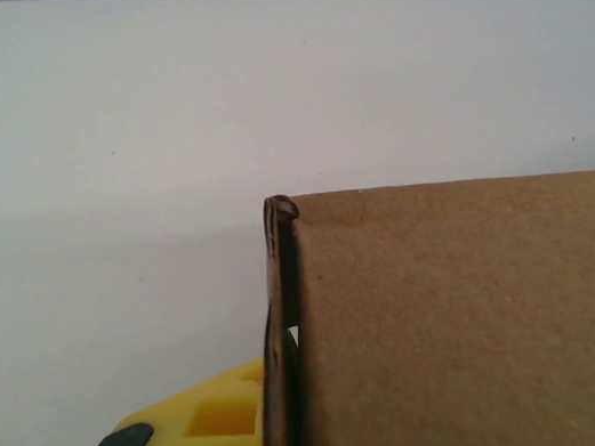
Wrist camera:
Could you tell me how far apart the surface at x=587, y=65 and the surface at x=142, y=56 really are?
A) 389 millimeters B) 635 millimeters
A
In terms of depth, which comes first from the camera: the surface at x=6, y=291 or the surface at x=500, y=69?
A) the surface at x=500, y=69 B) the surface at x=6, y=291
B
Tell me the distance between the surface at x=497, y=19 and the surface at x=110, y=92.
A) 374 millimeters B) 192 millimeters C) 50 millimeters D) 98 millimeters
A
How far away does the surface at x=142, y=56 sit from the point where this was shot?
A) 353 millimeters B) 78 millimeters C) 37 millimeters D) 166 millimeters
A
